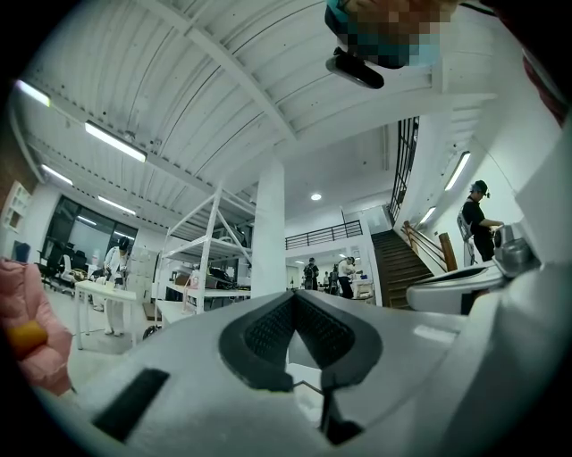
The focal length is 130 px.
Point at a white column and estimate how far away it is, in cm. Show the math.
Pixel: (268, 232)
Endpoints: (253, 229), (284, 229)
Span in pixels = 284 − 253 = 31 px
Physical span ≈ 30.9 cm
Distance = focal length × physical span ÷ span in pixels = 130 × 30.9 ÷ 31 = 129.6 cm
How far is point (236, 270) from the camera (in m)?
6.741
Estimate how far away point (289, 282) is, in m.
7.564
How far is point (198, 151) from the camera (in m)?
1.653
